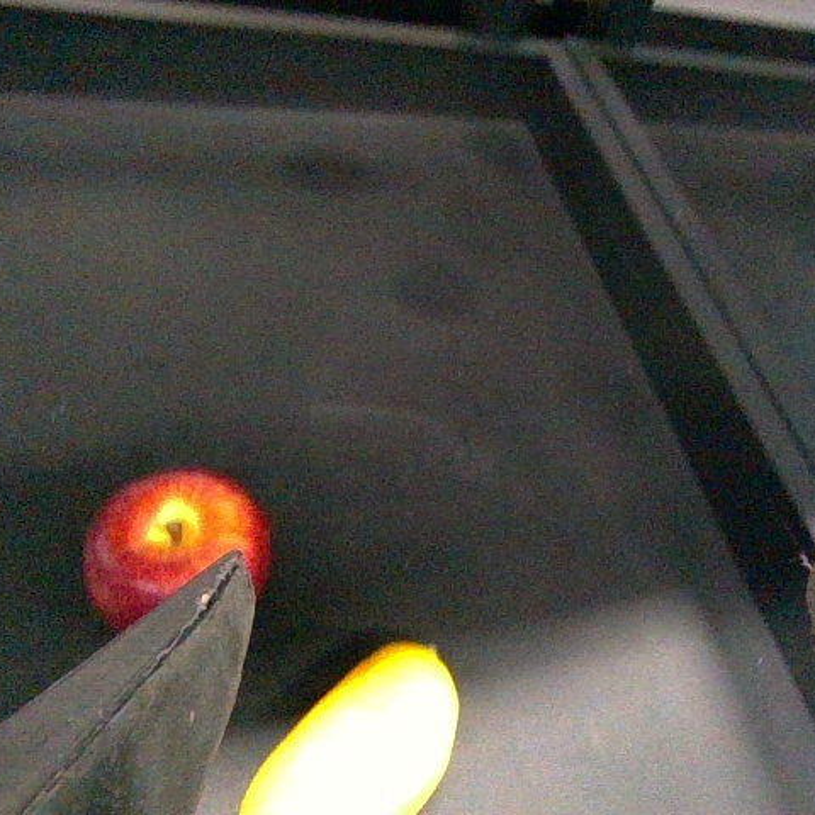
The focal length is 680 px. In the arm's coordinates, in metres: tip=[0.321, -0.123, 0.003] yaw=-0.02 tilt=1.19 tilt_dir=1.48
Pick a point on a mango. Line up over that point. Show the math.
Mango: pixel (357, 739)
Spot straight below the gripper: (376, 793)
Error right in the image: about -0.009 m
Error up in the image: about 0.019 m
Image right, in the arm's axes = (cos(yaw), sin(yaw)) = (cos(-0.02), sin(-0.02)) = (1.000, -0.020)
Image up, in the arm's axes = (-sin(yaw), cos(yaw)) = (0.020, 1.000)
Move = error right * image right + error up * image up = -0.009 * (1.000, -0.020) + 0.019 * (0.020, 1.000) = (-0.009, 0.019) m
Goal = tip + move = (0.321, -0.123) + (-0.009, 0.019) = (0.312, -0.104) m
Length of the move = sqrt((-0.009)^2 + 0.019^2) = 0.021 m
Already lined up (within 0.02 m)? 0.021 >= 0.02, so no
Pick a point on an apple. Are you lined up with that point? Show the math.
Apple: pixel (175, 540)
Spot straight below the gripper: (376, 793)
Error right in the image: about -0.093 m
Error up in the image: about 0.084 m
Image right, in the arm's axes = (cos(yaw), sin(yaw)) = (cos(-0.02), sin(-0.02)) = (1.000, -0.020)
Image up, in the arm's axes = (-sin(yaw), cos(yaw)) = (0.020, 1.000)
Move = error right * image right + error up * image up = -0.093 * (1.000, -0.020) + 0.084 * (0.020, 1.000) = (-0.091, 0.086) m
Goal = tip + move = (0.321, -0.123) + (-0.091, 0.086) = (0.230, -0.037) m
Length of the move = sqrt((-0.091)^2 + 0.086^2) = 0.125 m
Lined up (within 0.02 m)? 0.125 >= 0.02, so no
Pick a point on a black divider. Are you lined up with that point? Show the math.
Black divider: pixel (681, 376)
Spot straight below the gripper: (376, 793)
Error right in the image: about 0.186 m
Error up in the image: about 0.260 m
Image right, in the arm's axes = (cos(yaw), sin(yaw)) = (cos(-0.02), sin(-0.02)) = (1.000, -0.020)
Image up, in the arm's axes = (-sin(yaw), cos(yaw)) = (0.020, 1.000)
Move = error right * image right + error up * image up = 0.186 * (1.000, -0.020) + 0.260 * (0.020, 1.000) = (0.191, 0.256) m
Goal = tip + move = (0.321, -0.123) + (0.191, 0.256) = (0.512, 0.133) m
Length of the move = sqrt(0.191^2 + 0.256^2) = 0.319 m
Lined up (within 0.02 m)? 0.319 >= 0.02, so no
